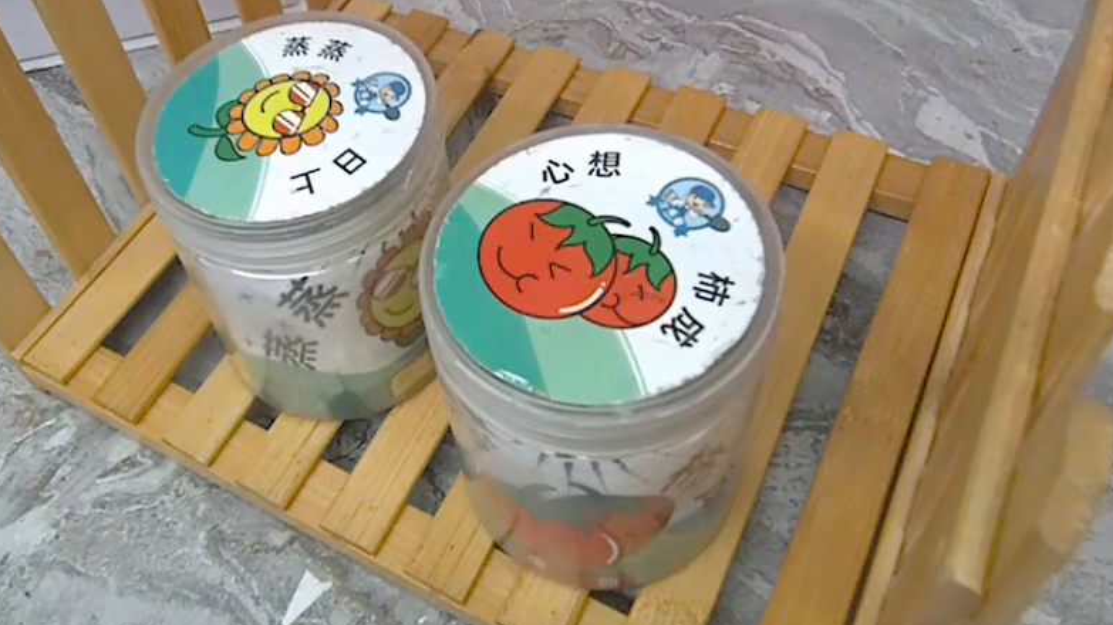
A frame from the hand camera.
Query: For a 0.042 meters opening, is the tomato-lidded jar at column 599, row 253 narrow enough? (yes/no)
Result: no
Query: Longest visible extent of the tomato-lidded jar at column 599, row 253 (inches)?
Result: 4.4 inches.
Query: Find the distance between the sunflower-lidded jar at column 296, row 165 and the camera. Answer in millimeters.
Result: It's about 248 millimeters away.
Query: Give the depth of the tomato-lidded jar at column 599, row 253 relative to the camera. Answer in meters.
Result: 0.222 meters, roughly.
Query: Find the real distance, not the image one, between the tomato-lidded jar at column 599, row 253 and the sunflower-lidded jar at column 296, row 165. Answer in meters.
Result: Estimated: 0.083 meters.
